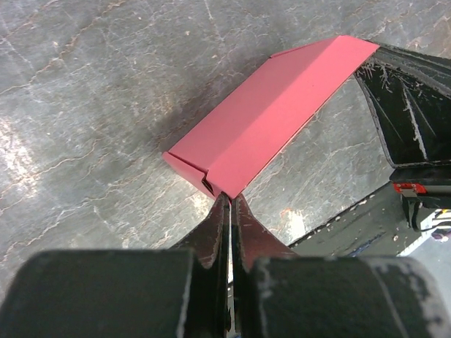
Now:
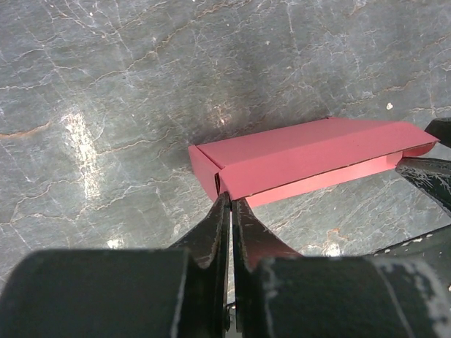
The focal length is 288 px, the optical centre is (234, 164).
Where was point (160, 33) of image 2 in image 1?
[61, 36]
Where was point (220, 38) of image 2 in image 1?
[134, 34]
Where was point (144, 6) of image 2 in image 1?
[34, 6]
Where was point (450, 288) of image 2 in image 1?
[395, 238]
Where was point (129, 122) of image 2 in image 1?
[46, 142]
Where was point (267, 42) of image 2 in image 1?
[187, 32]
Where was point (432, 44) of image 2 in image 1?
[350, 15]
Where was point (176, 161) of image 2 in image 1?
[110, 174]
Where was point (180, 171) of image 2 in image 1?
[117, 184]
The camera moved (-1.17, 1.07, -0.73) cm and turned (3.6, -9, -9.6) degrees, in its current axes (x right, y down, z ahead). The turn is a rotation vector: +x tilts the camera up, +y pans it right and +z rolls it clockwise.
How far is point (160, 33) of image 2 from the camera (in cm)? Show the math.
Same point in image 1: (61, 36)
Lens distortion: small
Corrected for the turn = (61, 36) rotated by (-3.6, 9, 9.6) degrees = (140, 44)
Disparity in x = 140 - 160 = -20 px
Pixels from centre = 140 - 234 = -94 px
Depth = (focal length * move right - pixels from centre * move ahead) / disparity = (288 * (-1.17) - (-94) * (-0.73)) / (-20) = (-336.96 - 68.62) / (-20) = -405.58 / (-20) = 20.3 cm
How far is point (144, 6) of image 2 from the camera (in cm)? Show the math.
Same point in image 1: (34, 6)
Lens distortion: small
Corrected for the turn = (34, 6) rotated by (-3.6, 9, 9.6) degrees = (123, 16)
Disparity in x = 123 - 144 = -21 px
Pixels from centre = 123 - 234 = -111 px
Depth = (focal length * move right - pixels from centre * move ahead) / disparity = (288 * (-1.17) - (-111) * (-0.73)) / (-21) = (-336.96 - 81.03) / (-21) = -417.99 / (-21) = 19.9 cm
